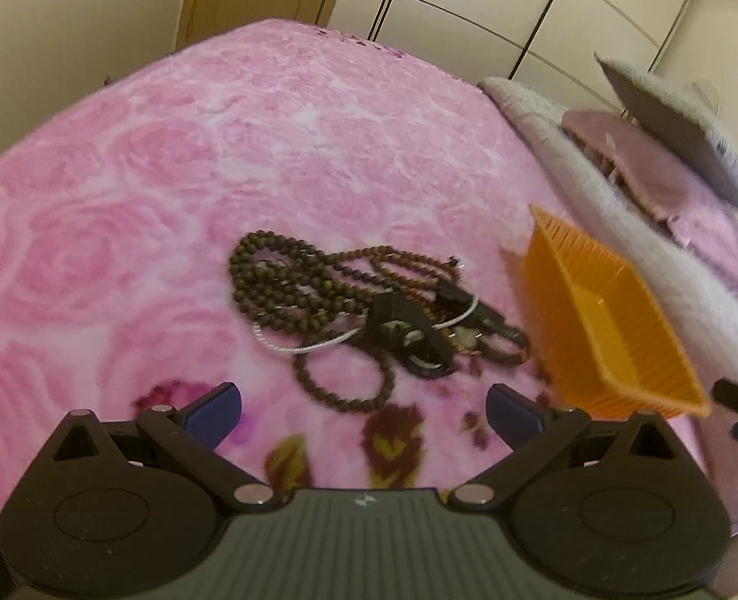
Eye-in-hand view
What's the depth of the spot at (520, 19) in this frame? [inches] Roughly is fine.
66 in
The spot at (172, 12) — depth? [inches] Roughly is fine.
59 in
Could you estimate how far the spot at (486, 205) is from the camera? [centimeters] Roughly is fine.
53 cm
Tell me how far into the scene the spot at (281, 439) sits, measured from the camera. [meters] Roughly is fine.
0.19 m
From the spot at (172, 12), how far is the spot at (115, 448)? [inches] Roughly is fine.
99 in
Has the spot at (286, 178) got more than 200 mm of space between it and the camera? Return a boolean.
true
